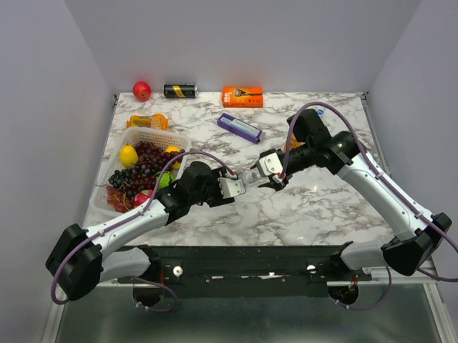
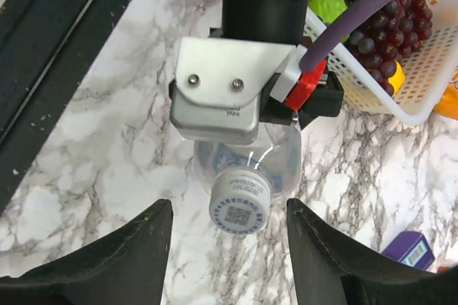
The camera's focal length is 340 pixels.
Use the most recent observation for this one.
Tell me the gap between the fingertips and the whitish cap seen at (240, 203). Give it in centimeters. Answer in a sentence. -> It's 1.1 cm.
